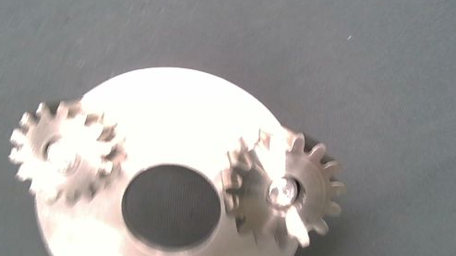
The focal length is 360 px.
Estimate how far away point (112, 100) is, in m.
0.167
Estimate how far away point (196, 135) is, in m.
0.172
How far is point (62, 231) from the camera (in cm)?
18.8
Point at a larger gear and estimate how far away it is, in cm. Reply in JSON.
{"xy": [283, 194], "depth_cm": 14.8}
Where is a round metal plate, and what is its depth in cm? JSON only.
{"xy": [178, 111], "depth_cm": 16.9}
